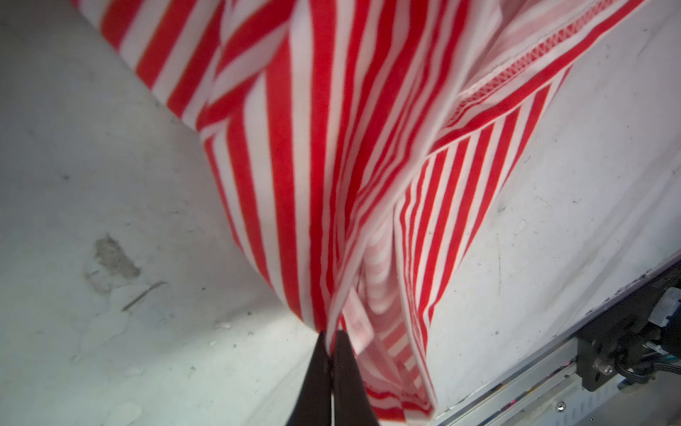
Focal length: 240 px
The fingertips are 2.7 centimeters off the tabletop.
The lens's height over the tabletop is 10.1 centimeters.
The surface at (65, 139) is 0.0 centimeters above the tabletop.
